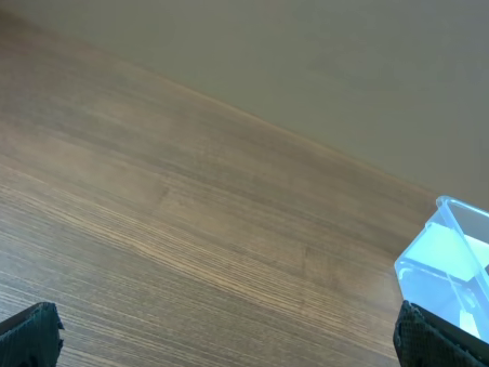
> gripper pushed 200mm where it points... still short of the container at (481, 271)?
Nope.
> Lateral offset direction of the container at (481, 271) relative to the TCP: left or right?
Should be right.
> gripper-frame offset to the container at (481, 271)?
Go 203mm right, 104mm down and 153mm forward.
